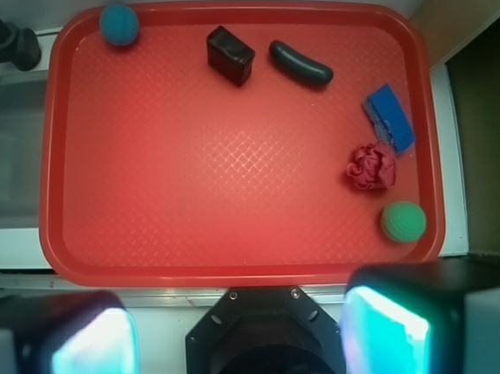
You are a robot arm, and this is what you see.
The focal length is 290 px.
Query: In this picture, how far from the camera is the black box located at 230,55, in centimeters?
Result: 27.5 cm
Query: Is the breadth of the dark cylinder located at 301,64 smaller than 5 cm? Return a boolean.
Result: true
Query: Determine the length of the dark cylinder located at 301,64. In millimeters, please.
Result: 73 mm
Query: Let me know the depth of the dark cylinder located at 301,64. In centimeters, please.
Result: 29.9 cm
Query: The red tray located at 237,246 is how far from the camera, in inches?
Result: 11.7 in
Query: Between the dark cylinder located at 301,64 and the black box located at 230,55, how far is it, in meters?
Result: 0.078 m
